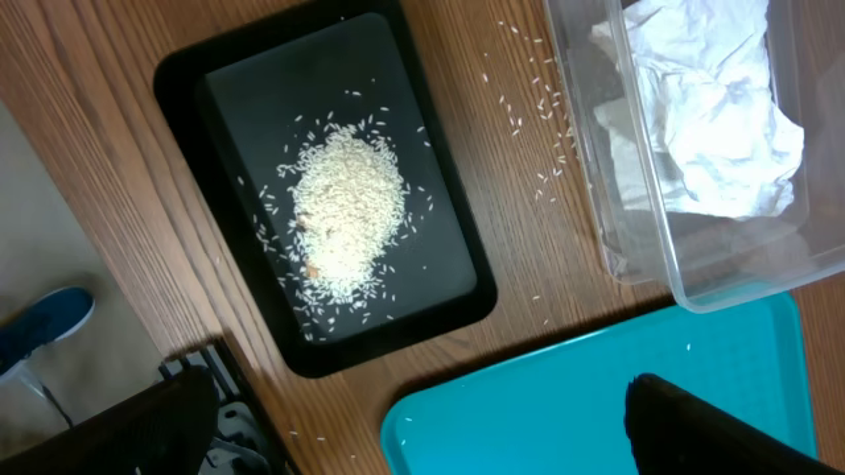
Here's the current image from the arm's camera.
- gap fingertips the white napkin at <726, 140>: 34.7cm.
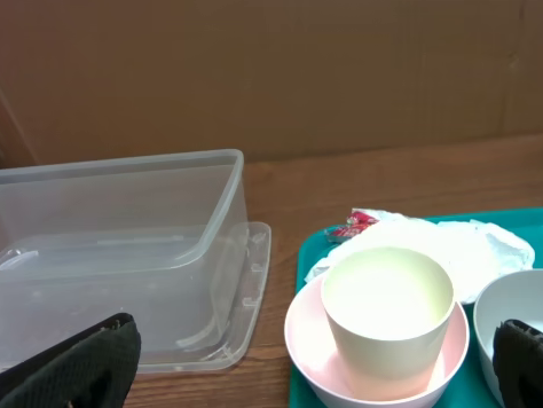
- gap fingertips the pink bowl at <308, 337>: 16.4cm.
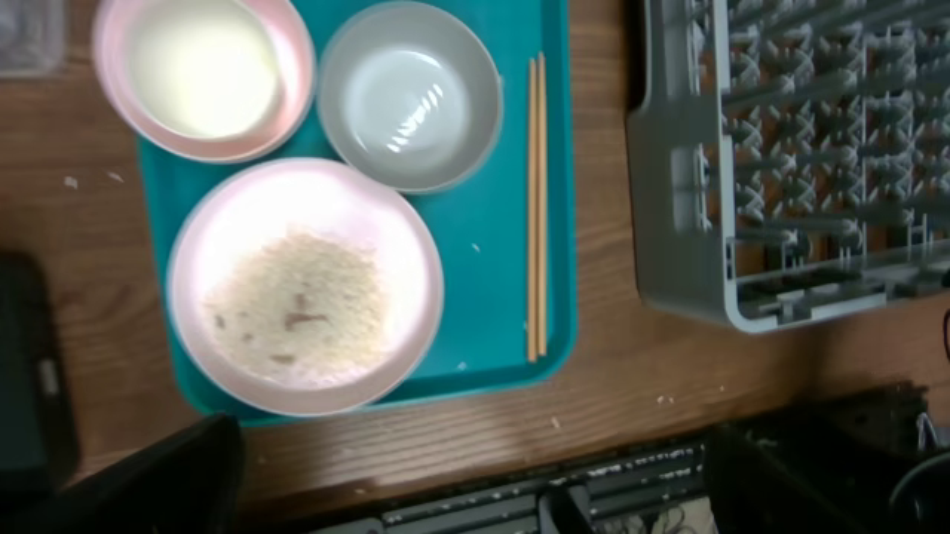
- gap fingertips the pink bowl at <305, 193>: 28.5cm.
